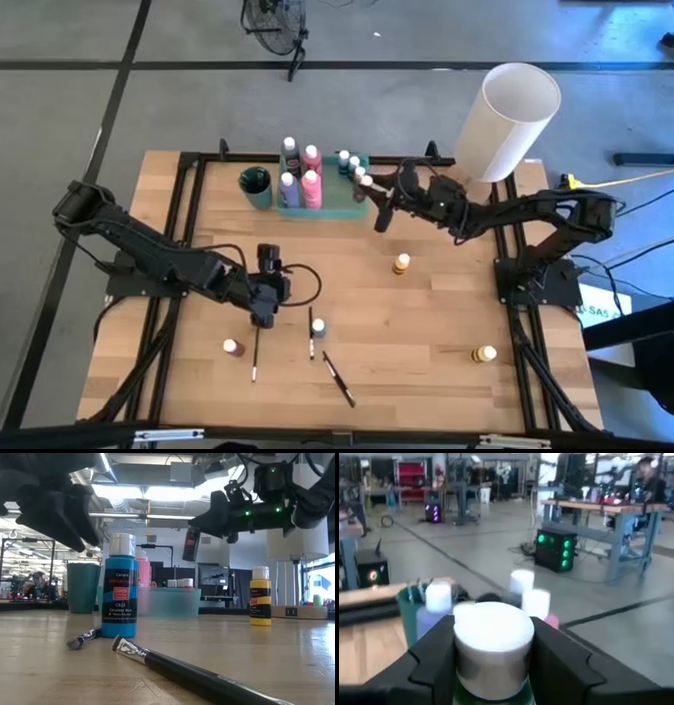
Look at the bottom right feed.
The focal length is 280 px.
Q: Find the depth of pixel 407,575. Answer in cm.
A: 314.5 centimetres.
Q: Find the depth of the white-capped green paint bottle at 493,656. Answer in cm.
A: 8.5 centimetres.
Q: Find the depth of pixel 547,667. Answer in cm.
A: 8.3 centimetres.
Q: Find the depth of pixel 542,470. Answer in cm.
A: 460.6 centimetres.
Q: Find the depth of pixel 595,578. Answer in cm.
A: 340.4 centimetres.
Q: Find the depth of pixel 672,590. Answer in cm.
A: 315.8 centimetres.
